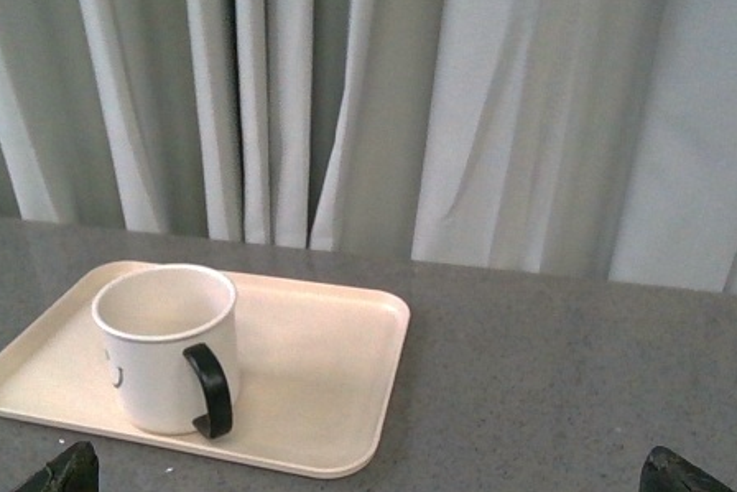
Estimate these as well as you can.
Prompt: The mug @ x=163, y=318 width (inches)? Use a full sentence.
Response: The span of the mug @ x=163, y=318 from edge to edge is 3 inches.

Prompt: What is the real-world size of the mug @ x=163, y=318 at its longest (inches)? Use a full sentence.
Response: The span of the mug @ x=163, y=318 along its longest direction is 5 inches.

